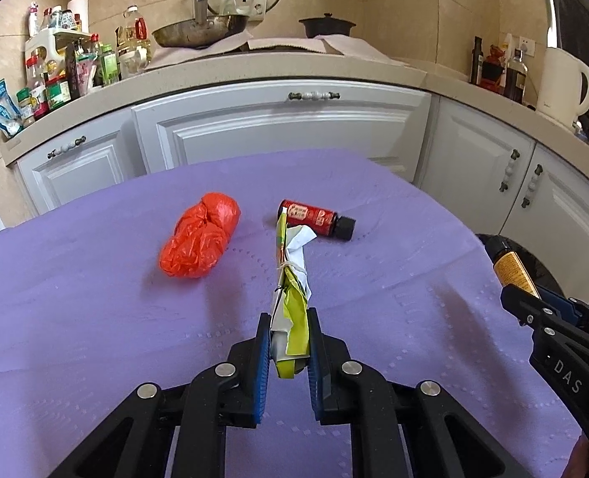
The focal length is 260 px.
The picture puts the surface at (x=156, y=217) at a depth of 0.262 metres.
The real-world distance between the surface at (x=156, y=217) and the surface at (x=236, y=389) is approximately 0.248 metres.
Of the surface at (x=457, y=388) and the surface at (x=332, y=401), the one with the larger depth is the surface at (x=457, y=388).
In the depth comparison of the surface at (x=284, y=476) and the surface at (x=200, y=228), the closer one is the surface at (x=284, y=476).
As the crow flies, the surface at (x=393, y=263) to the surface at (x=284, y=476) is 0.181 metres.
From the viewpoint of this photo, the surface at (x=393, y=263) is 0.209 metres away.
